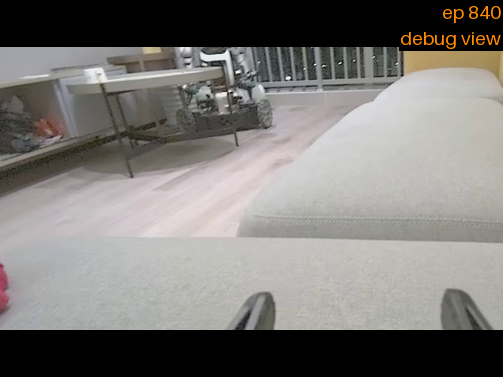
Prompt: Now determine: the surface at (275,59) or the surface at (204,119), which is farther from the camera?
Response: The surface at (275,59)

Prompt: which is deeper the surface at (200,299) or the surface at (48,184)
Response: The surface at (48,184)

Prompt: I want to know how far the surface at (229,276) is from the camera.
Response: 413 mm

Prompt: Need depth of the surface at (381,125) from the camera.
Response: 1057 mm

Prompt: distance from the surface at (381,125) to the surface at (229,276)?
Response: 774 mm

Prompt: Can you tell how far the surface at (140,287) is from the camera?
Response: 425 mm

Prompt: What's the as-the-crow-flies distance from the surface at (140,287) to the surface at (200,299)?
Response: 74 mm

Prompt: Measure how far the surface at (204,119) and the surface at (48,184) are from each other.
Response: 1100 mm

